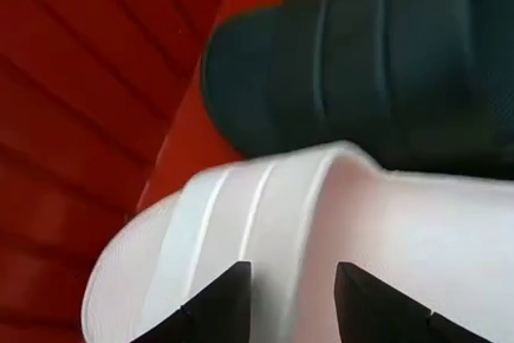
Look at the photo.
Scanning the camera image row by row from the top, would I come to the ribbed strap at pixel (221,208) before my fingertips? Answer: Yes.
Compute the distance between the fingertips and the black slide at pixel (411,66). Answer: 0.077 metres from the fingertips.
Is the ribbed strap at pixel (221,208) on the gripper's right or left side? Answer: It's left for the ribbed strap at pixel (221,208).
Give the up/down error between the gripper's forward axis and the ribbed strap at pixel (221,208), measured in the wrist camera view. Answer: 0.010 metres up in the tool frame.
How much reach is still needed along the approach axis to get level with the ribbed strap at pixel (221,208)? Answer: Looks like 0.031 metres.
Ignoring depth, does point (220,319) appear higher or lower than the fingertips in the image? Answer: Point (220,319) is lower in the image.
